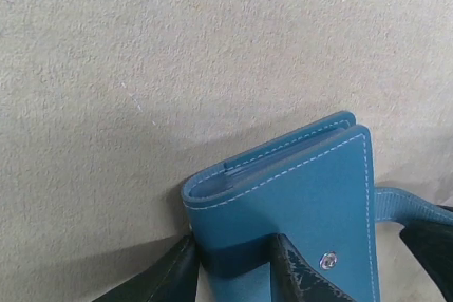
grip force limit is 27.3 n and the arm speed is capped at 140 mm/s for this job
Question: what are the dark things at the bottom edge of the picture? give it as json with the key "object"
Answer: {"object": "gripper fingers"}

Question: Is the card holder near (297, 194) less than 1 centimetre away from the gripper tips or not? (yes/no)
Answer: no

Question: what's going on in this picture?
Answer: a blue wallet-like case with pale stitching and a snap sits on a plain beige surface, with dark gripper fingers reaching in near it.

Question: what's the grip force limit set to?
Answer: the grip force limit is 27.3 n.

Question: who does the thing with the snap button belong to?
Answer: can't tell from the photo

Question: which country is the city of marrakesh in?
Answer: marrakesh is in morocco.

